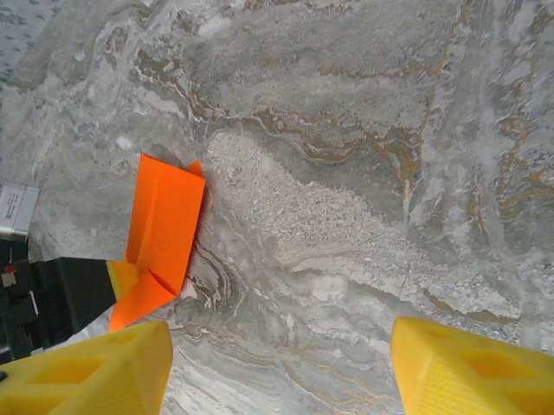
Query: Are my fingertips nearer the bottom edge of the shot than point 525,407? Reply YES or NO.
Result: NO
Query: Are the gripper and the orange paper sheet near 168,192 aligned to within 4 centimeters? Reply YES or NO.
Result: NO
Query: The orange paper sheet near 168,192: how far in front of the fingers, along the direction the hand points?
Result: 19.0 centimeters
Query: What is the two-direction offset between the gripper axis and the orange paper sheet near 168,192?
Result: 9.2 centimeters left, 3.6 centimeters down
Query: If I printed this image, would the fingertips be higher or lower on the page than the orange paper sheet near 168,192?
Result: lower
